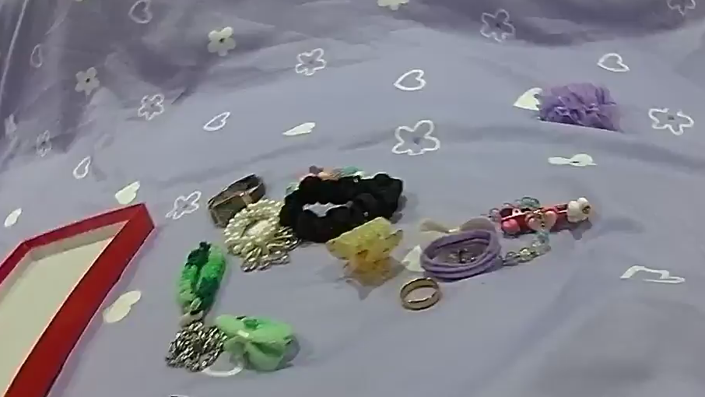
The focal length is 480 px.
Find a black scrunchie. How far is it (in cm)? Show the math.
Location: (359, 199)
Opposite edges: (280, 210), (399, 207)
Apparent size = sqrt((399 - 280)**2 + (210 - 207)**2) = 119 px
Real size ~ 8.8 cm
Depth = focal length * real size / apparent size = 480 * 8.8 / 119 = 35.5 cm
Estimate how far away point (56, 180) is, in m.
0.589
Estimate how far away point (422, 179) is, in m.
0.377
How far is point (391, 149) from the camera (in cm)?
42.4
